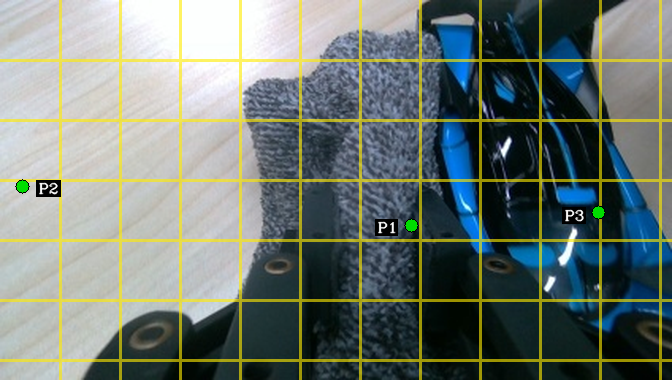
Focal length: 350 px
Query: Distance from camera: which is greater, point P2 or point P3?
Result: point P2
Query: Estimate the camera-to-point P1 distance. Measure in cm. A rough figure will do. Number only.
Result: 8
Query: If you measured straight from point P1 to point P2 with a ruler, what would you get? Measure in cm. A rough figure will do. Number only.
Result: 15
